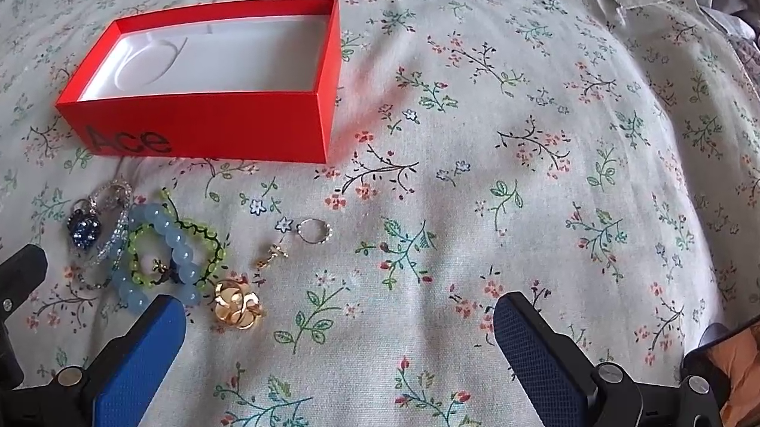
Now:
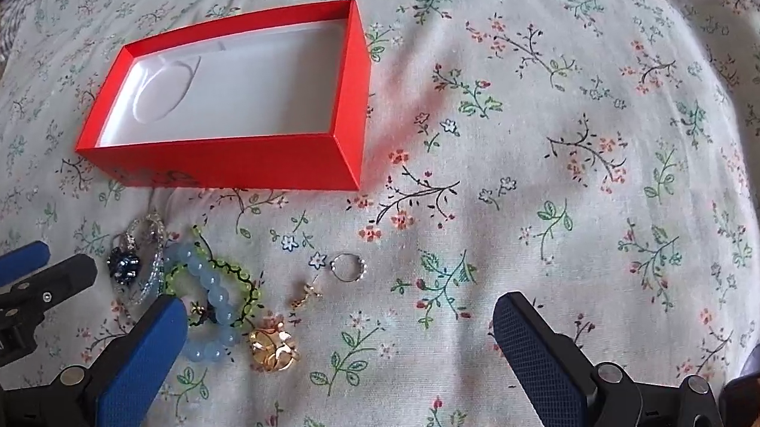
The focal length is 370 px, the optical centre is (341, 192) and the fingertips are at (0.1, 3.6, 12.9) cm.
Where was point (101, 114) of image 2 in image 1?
[84, 78]
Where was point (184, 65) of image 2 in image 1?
[170, 44]
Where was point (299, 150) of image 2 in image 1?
[280, 110]
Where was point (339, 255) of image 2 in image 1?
[305, 220]
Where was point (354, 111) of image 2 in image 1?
[329, 90]
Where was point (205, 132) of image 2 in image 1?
[191, 90]
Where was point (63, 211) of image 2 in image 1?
[24, 178]
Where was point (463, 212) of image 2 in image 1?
[422, 187]
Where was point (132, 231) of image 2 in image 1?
[96, 197]
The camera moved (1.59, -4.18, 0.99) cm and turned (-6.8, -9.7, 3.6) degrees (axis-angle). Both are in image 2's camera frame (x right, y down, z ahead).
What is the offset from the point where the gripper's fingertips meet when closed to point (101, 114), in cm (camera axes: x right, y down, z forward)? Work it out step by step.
Match in image 1: (84, 78)
Lens distortion: too large to triangulate
Depth ≈ 21.2 cm
Right of the camera ≈ -16.5 cm
Down from the camera ≈ -5.3 cm
From the fingertips = (right, down, depth) - fingertips = (-16.5, -5.3, 21.2) - (0.1, 3.6, 12.9) = (-16.6, -8.9, 8.3) cm
Is that point where the fingertips would close? no
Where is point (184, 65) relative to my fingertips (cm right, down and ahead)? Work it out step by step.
Match in image 1: (170, 44)
Lens distortion: too large to triangulate
Depth ≈ 22.9 cm
Right of the camera ≈ -10.9 cm
Down from the camera ≈ -8.8 cm
From the fingertips = (right, down, depth) - fingertips = (-10.9, -8.8, 22.9) - (0.1, 3.6, 12.9) = (-11.0, -12.4, 10.0) cm
Is that point where the fingertips would close? no
